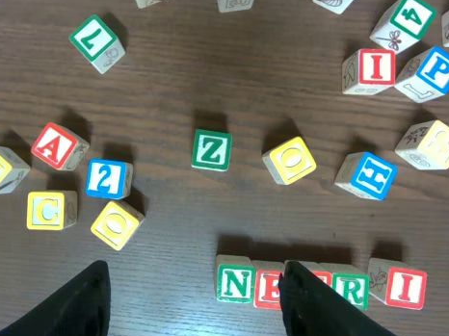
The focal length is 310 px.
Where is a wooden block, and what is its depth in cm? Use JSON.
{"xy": [397, 280], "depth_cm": 24.6}
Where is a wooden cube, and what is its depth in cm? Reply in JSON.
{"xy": [369, 67], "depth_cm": 25.2}
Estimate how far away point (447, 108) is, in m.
0.280
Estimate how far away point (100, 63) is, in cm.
26.3
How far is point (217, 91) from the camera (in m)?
0.282
